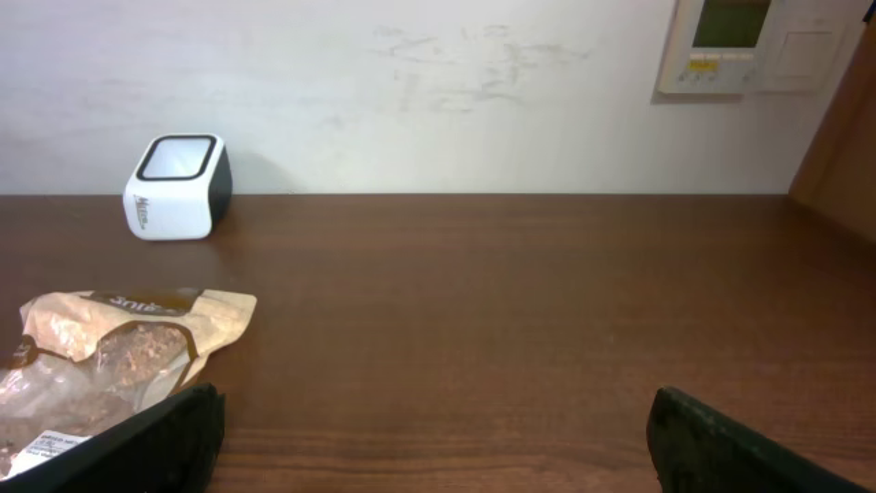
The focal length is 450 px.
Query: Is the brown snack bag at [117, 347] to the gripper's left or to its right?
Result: Left.
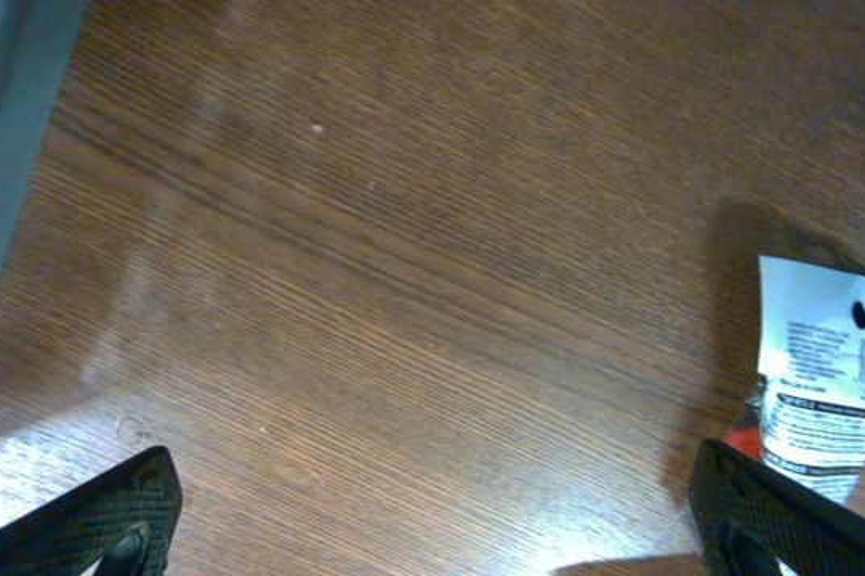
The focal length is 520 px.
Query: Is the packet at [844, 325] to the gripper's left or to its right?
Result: Right.
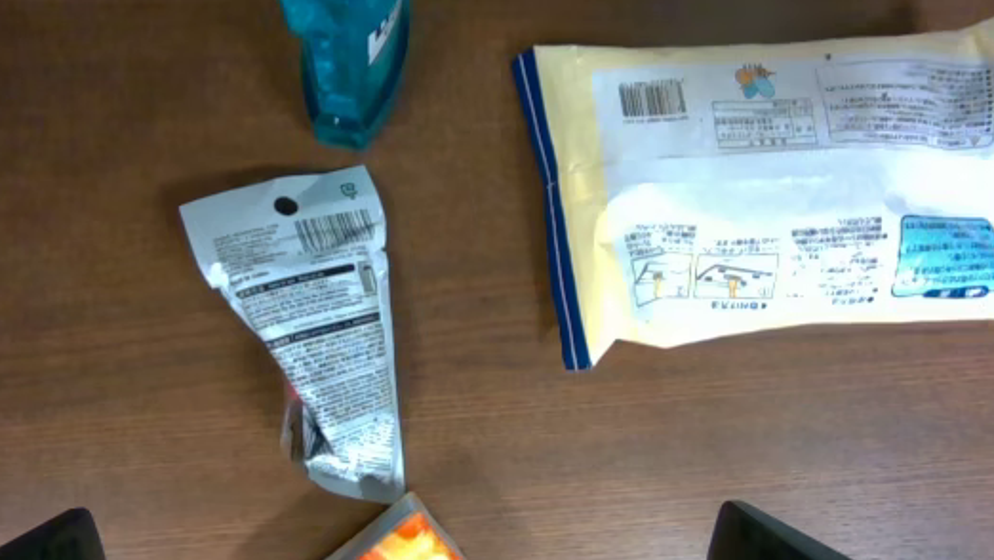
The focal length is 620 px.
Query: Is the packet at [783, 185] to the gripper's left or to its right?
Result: Right.
